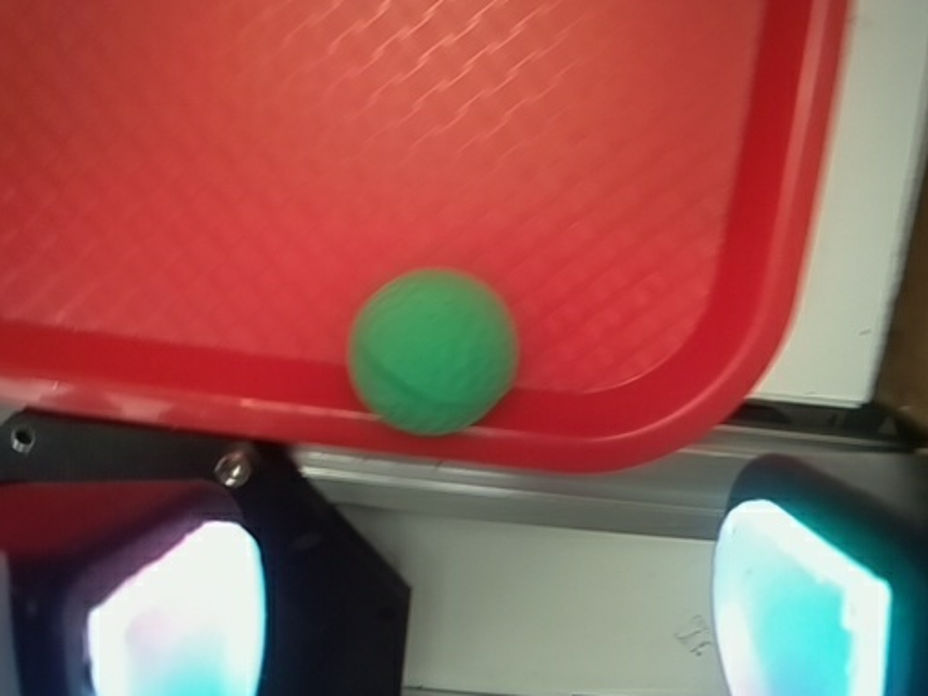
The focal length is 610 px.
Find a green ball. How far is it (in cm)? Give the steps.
Pixel: (432, 338)
Opposite edges: (374, 410), (493, 292)
Apparent span = √((493 - 374)² + (410 - 292)²) = 168 px
Real span ≈ 4.0 cm
Depth = focal length · real span / apparent span = 610 · 4.0 / 168 = 14.5 cm
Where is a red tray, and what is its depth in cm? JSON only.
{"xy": [225, 90], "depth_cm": 15.6}
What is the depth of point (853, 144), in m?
0.174
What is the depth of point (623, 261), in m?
0.172
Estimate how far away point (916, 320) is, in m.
0.178
